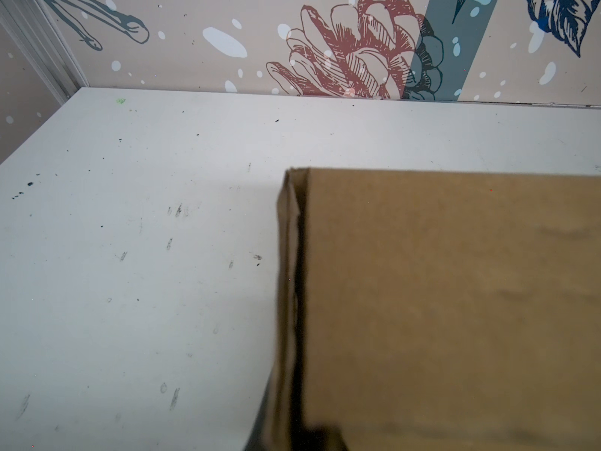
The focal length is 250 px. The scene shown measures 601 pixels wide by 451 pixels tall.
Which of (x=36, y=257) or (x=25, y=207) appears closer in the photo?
(x=36, y=257)

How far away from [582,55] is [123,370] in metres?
0.637

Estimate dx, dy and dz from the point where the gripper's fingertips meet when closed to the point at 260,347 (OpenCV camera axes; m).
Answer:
(-0.025, 0.035, 0.092)

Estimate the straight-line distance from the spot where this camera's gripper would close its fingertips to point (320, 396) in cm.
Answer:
4.7

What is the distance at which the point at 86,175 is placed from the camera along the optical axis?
28.0cm

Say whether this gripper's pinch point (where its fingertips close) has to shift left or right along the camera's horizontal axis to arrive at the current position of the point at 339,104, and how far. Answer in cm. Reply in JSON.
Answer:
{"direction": "right", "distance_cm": 6.0}

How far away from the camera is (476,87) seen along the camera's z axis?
1.306ft

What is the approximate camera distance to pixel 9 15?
325 millimetres

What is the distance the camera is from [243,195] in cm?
26.8

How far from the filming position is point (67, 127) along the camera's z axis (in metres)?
0.327

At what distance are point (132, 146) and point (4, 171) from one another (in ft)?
0.463

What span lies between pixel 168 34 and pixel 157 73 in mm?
63

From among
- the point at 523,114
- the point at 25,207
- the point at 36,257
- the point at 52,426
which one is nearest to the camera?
the point at 52,426

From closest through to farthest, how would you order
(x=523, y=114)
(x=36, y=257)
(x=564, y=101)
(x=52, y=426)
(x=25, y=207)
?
(x=52, y=426) → (x=36, y=257) → (x=25, y=207) → (x=523, y=114) → (x=564, y=101)

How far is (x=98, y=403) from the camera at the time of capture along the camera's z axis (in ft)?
0.542

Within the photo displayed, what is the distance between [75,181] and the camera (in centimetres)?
27.5

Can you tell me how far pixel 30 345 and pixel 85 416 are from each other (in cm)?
7.3

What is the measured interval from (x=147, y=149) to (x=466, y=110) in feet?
1.422

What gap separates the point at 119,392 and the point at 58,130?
33.8 centimetres

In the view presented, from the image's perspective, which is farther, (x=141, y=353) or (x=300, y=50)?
(x=300, y=50)

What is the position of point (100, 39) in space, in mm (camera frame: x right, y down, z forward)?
(-306, -265, 371)

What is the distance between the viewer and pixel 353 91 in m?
0.412

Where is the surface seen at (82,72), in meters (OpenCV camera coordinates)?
(-0.364, -0.239, 0.406)

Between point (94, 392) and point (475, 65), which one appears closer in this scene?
point (94, 392)

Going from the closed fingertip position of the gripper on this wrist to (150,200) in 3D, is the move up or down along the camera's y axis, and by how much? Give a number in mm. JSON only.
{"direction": "up", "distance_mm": 73}

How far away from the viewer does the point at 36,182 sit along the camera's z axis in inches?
10.74

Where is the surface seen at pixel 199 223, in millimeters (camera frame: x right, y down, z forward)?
(-100, -2, 246)
